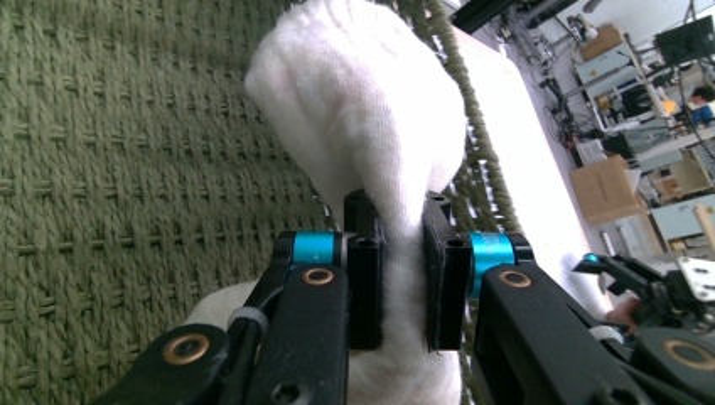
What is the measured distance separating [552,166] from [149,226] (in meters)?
0.649

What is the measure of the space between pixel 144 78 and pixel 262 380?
0.191m

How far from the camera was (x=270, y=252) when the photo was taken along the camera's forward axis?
0.201m

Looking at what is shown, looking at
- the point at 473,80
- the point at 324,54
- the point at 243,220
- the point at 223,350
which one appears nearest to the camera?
the point at 223,350

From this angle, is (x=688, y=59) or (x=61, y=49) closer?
(x=61, y=49)

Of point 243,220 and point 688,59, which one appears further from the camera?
point 688,59

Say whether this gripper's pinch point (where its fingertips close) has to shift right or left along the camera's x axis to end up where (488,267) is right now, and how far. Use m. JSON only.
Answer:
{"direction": "right", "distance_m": 0.017}

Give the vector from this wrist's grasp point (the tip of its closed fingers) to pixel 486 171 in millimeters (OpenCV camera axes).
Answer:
(47, -20, 48)

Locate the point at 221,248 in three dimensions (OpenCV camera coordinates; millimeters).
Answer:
(-68, 24, 184)

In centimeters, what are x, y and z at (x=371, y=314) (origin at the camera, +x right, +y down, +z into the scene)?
(0.4, 2.5, 8.0)

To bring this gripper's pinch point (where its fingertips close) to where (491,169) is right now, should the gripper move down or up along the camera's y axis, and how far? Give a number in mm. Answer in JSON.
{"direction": "up", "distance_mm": 20}

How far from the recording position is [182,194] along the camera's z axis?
18.0cm

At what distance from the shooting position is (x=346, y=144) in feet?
0.326

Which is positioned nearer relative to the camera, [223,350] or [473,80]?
[223,350]

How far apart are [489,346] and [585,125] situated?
4069 millimetres

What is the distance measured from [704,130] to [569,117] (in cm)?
123.8

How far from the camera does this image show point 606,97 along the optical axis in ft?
11.738

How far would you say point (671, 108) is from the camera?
132.75 inches

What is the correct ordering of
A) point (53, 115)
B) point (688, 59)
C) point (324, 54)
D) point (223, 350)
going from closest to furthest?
point (223, 350)
point (324, 54)
point (53, 115)
point (688, 59)

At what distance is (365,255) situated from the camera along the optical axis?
0.257 ft

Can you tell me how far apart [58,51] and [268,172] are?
112 mm

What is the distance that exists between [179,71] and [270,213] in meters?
0.093

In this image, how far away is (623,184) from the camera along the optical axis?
2753 mm

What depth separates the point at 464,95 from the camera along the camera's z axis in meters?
0.168

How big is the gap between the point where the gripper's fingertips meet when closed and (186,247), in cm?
11.0

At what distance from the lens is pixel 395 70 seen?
107mm

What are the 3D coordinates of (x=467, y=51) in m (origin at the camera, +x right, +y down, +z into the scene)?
(0.170, -0.227, 0.551)
